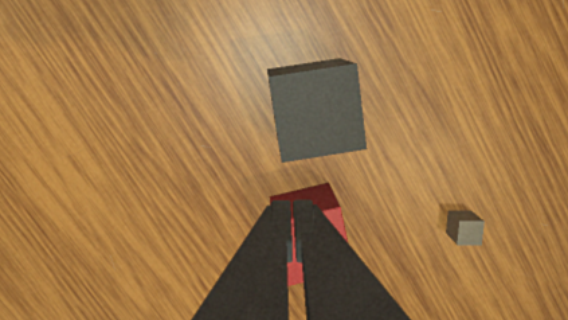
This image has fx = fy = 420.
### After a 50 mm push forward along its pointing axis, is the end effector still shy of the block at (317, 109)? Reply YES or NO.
YES

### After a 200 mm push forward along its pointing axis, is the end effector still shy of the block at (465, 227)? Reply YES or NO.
NO

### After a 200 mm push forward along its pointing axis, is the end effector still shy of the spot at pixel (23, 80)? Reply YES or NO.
NO

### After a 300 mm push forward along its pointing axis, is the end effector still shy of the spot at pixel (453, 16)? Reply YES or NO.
NO

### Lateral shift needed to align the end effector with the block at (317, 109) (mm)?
Right: 17 mm

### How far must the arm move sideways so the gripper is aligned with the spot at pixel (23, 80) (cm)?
Left: 17.6 cm

